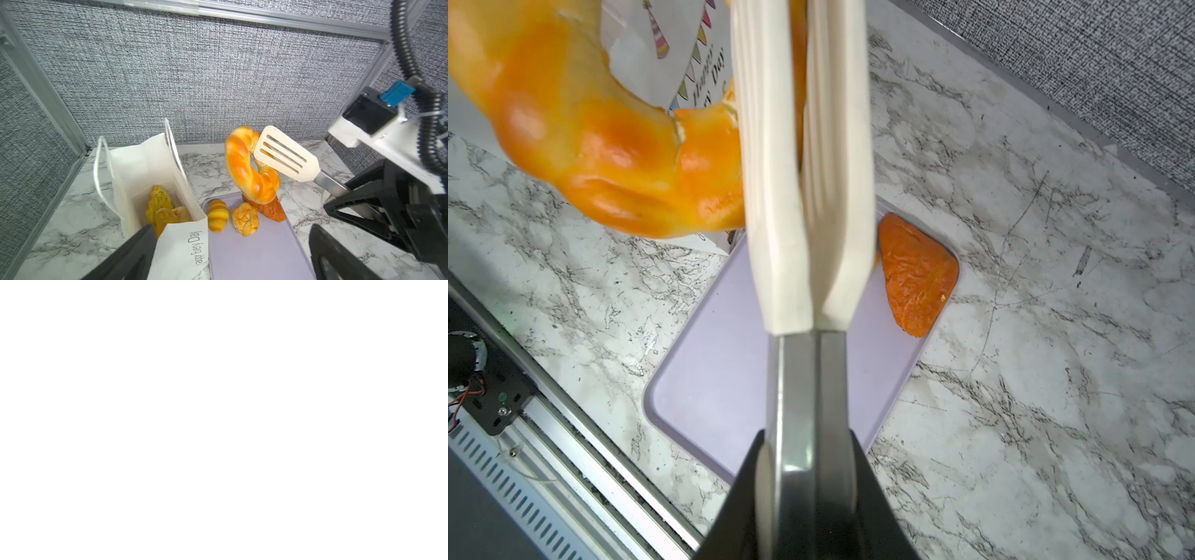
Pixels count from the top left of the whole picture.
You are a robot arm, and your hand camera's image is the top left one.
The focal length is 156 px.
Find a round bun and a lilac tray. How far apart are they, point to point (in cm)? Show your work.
Round bun: pixel (244, 218), depth ≈ 46.4 cm
Lilac tray: pixel (255, 257), depth ≈ 43.2 cm
Difference across the image ≈ 8.9 cm
Depth difference = 46.4 - 43.2 = 3.2 cm
Distance = sqrt(difference across the image^2 + depth difference^2) = sqrt(8.9^2 + 3.2^2) = 9.5 cm
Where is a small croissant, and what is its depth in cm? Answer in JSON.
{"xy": [218, 216], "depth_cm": 45.9}
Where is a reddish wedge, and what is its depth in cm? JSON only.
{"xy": [271, 209], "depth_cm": 49.7}
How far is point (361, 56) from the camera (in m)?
0.633
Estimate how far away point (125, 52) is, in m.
0.488
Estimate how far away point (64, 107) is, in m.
0.550
